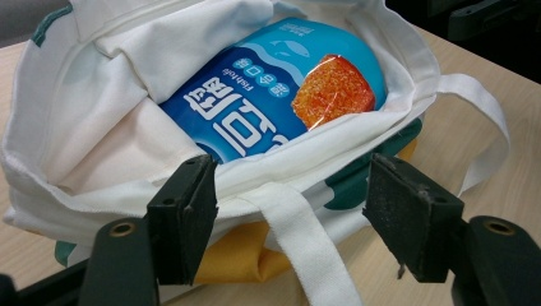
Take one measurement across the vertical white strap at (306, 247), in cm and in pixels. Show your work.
Real size ≈ 2.2 cm
Edge pixels: (289, 258), (327, 234)
Size in the image = √((327 − 289)² + (258 − 234)²) = 45 px
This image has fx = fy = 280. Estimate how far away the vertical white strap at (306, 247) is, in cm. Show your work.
Depth = focal length × real size ÷ size in the image = 280 × 2.2 ÷ 45 = 13.7 cm
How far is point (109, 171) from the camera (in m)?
0.175
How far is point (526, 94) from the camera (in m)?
0.429
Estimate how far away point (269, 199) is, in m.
0.141
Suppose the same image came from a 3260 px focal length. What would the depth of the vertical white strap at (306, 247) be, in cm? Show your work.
Depth = focal length × real size ÷ size in the image = 3260 × 2.2 ÷ 45 = 159.4 cm
